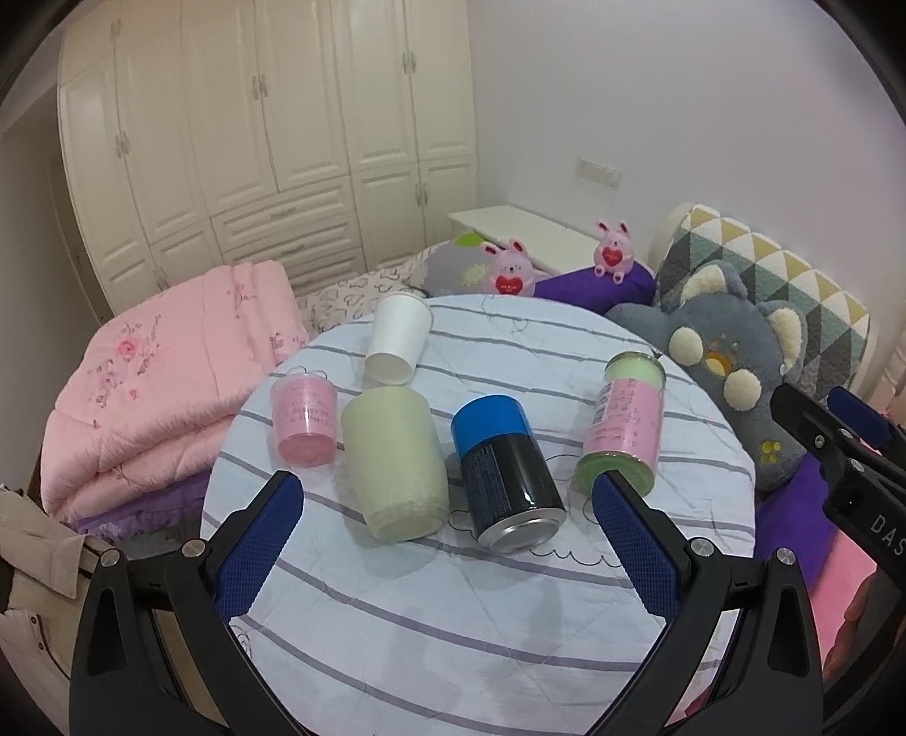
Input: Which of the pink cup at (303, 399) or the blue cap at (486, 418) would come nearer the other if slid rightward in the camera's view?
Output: the pink cup
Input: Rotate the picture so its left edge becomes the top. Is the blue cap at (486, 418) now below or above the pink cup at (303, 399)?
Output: below
